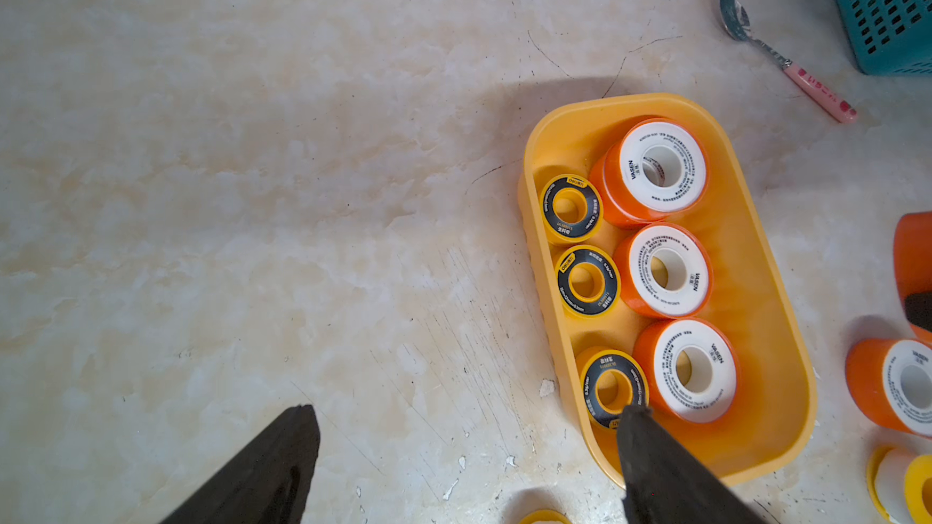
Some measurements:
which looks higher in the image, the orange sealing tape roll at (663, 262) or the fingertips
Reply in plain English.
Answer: The orange sealing tape roll at (663, 262) is higher in the image.
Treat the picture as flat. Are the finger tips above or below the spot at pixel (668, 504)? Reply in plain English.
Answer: The finger tips appear above the spot at pixel (668, 504) in the picture.
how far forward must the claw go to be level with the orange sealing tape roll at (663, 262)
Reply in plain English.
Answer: The forward offset of the orange sealing tape roll at (663, 262) from the gripper's fingertips along the approach axis is 186 mm.
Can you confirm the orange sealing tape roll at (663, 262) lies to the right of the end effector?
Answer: Yes.
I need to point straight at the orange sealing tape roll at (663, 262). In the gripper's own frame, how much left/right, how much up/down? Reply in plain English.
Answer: The sideways and vertical offset from the gripper's axis to the orange sealing tape roll at (663, 262) is 167 mm to the right and 67 mm down.
